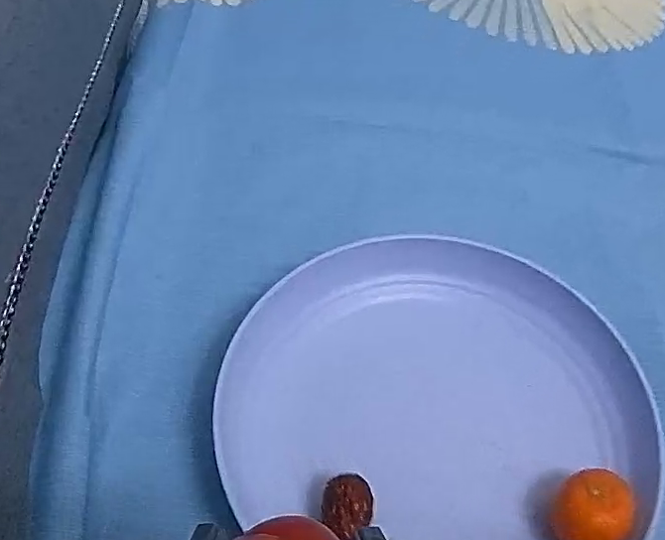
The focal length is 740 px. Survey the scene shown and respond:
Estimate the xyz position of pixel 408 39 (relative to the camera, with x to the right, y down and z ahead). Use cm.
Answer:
(5.5, -16.6, 50.9)

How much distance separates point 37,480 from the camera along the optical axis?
0.907 feet

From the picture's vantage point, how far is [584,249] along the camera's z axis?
0.40 metres

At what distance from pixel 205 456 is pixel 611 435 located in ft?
0.61

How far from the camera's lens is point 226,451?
288 millimetres

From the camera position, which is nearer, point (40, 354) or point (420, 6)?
point (40, 354)

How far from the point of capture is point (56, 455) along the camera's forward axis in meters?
0.28

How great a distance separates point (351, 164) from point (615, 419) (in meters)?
0.20

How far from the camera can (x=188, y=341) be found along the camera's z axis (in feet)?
1.11

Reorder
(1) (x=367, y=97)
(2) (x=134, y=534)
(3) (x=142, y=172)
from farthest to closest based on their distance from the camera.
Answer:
(1) (x=367, y=97), (3) (x=142, y=172), (2) (x=134, y=534)

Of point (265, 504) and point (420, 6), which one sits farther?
point (420, 6)

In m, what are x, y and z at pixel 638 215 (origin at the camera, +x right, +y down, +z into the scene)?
(0.187, -0.037, 0.425)

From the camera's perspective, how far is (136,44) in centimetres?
47.5

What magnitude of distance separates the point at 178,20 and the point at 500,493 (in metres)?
0.38

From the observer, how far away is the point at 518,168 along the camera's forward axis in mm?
439

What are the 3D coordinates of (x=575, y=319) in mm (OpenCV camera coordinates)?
(118, 22, 347)

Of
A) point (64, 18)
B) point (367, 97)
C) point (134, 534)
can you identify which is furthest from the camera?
point (367, 97)

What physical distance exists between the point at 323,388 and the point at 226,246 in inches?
3.84

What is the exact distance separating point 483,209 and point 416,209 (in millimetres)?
40

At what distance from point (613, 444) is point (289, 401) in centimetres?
15.2

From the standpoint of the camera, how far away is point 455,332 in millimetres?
350

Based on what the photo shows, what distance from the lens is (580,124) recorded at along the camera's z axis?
470 millimetres

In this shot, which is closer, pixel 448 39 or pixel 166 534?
pixel 166 534
